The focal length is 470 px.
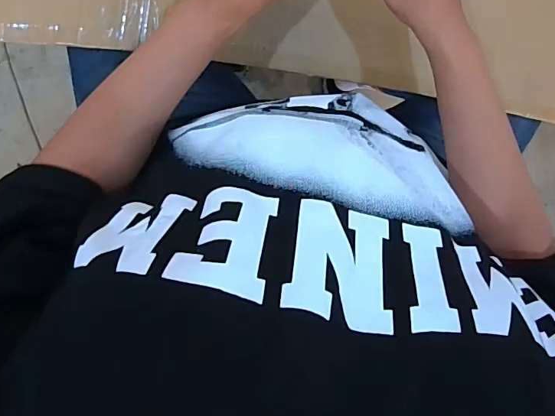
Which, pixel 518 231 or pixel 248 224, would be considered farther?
pixel 518 231

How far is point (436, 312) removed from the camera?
230mm

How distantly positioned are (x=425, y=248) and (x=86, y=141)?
0.267 meters

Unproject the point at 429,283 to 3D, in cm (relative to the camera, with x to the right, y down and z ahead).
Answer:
(8.3, 4.2, 24.8)

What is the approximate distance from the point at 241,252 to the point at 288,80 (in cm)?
104.3

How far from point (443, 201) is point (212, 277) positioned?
0.192m

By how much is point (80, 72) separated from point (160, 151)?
243 mm

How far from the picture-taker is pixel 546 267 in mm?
362

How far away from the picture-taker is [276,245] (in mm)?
249

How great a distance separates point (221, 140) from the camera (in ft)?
1.110

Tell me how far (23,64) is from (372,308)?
1.257m

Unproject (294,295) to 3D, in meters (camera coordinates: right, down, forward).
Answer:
(0.008, 0.042, 0.224)

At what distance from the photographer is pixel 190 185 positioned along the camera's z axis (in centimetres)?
31.5

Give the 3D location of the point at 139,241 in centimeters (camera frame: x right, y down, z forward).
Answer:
(-7.6, 1.9, 25.2)

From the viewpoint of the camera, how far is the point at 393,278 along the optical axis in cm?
25.2

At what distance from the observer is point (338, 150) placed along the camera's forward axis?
0.328 metres

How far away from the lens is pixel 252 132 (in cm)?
33.9

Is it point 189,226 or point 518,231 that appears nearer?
point 189,226

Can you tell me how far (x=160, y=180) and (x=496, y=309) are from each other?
10.08 inches

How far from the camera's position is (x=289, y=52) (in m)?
0.499
